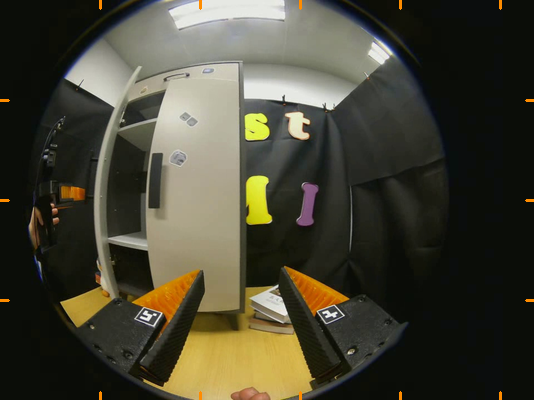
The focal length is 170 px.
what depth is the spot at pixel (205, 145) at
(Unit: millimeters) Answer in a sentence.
In camera coordinates, the spot at pixel (205, 145) has a depth of 350 millimetres.
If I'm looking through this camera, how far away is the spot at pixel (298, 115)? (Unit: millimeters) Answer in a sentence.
The photo places the spot at pixel (298, 115) at a depth of 994 millimetres.
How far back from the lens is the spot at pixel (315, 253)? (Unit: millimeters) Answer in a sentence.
The estimated depth of the spot at pixel (315, 253) from the camera is 966 millimetres.
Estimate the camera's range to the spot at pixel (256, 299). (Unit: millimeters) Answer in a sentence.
From the look of it, the spot at pixel (256, 299) is 430 millimetres from the camera.
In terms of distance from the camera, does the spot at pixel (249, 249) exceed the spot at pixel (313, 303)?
Yes
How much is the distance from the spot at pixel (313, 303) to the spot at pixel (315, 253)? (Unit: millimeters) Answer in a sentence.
The direct distance between the spot at pixel (313, 303) and the spot at pixel (315, 253) works out to 969 millimetres.
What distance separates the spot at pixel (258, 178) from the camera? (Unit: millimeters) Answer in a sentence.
The distance from the camera to the spot at pixel (258, 178) comes out to 912 millimetres.
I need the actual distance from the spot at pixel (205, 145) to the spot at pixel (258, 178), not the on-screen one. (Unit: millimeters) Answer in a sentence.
The distance from the spot at pixel (205, 145) to the spot at pixel (258, 178) is 569 millimetres.
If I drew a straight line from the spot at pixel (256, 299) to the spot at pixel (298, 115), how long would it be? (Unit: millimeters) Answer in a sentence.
The spot at pixel (256, 299) and the spot at pixel (298, 115) are 1172 millimetres apart.
